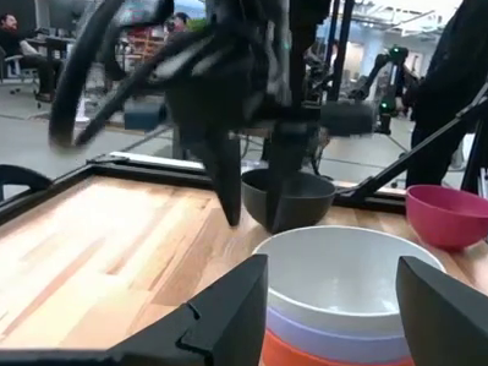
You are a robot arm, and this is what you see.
Input: How far from the tips of my gripper is the black bowl at column 313, row 198? Use inches.
Output: Around 17.4 in, I'd say.
Input: Nearer to the end effector: the blue bowl at column 334, row 348 or the white bowl at column 332, row 262?
Output: Looks like the blue bowl.
